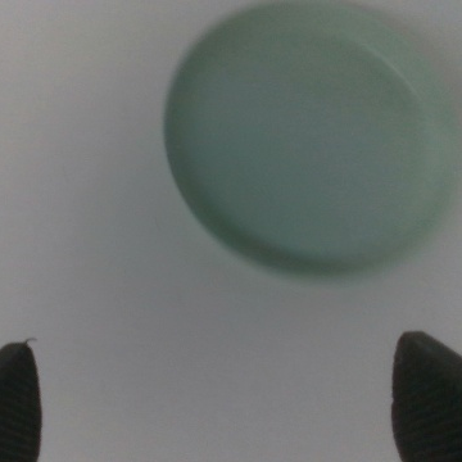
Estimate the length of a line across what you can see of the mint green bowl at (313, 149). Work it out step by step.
Physical size ≈ 19.7 cm
Opposite edges: (166, 138), (457, 138)
Size in pixels = 457 - 166 = 291 px
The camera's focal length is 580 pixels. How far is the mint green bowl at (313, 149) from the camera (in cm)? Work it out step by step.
Depth = focal length * physical size / size in pixels = 580 * 19.7 / 291 = 39.3 cm
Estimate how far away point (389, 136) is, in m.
0.388
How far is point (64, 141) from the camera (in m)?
0.375
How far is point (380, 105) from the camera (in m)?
0.394
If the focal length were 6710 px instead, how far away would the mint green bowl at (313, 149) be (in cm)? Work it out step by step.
Depth = focal length * physical size / size in pixels = 6710 * 19.7 / 291 = 454.3 cm
